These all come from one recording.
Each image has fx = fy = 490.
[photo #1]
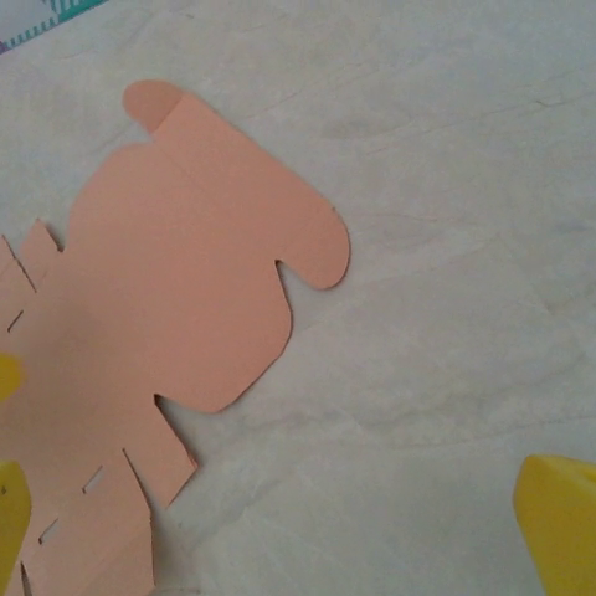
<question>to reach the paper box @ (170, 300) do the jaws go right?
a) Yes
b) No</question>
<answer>b) No</answer>
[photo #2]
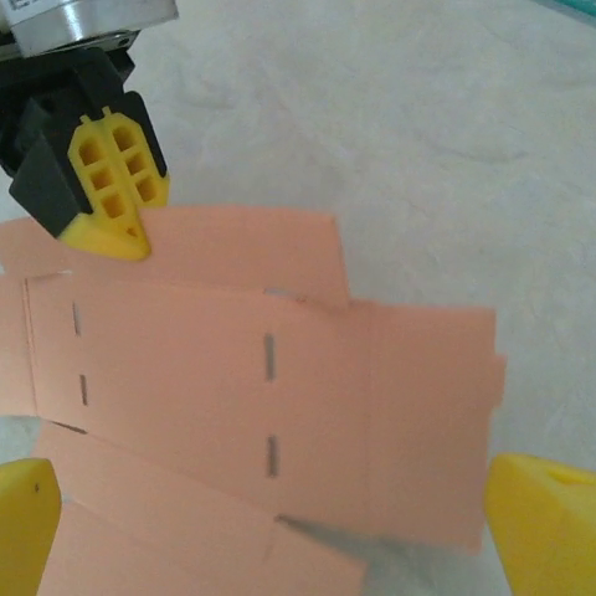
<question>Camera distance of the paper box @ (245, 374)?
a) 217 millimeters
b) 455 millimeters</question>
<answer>a) 217 millimeters</answer>
